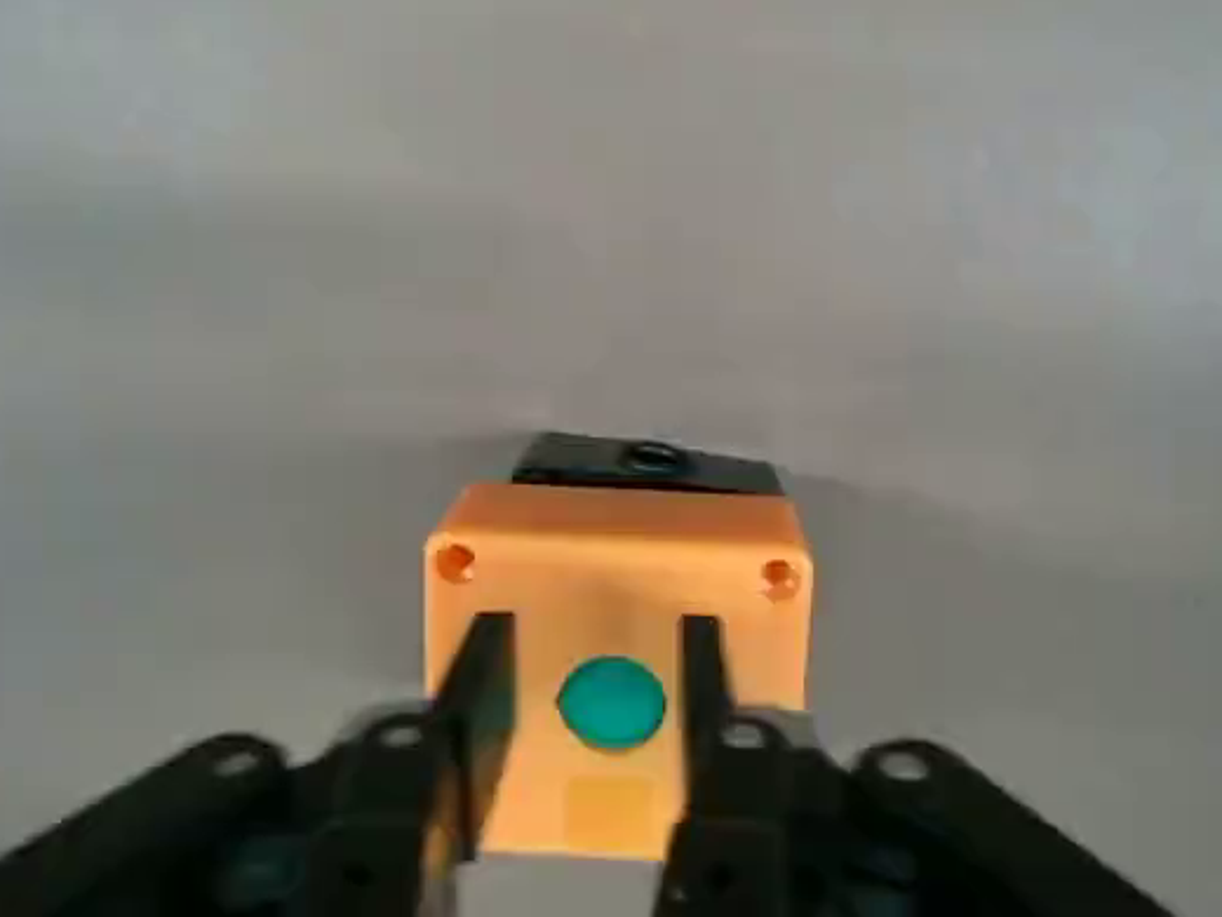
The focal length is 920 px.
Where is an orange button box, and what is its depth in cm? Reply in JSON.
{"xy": [616, 600], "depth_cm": 17.9}
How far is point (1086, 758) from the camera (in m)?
0.269
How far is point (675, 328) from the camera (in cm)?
25.2
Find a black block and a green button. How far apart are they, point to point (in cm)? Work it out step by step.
Black block: at (645, 462), depth ≈ 23.9 cm
Green button: at (614, 701), depth ≈ 18.0 cm
Offset across the image ≈ 4.2 cm
Depth offset = 23.9 − 18.0 = 5.9 cm
Total distance = √(offset across the image² + depth offset²) = √(4.2² + 5.9²) = 7.2 cm
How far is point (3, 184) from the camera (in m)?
0.250
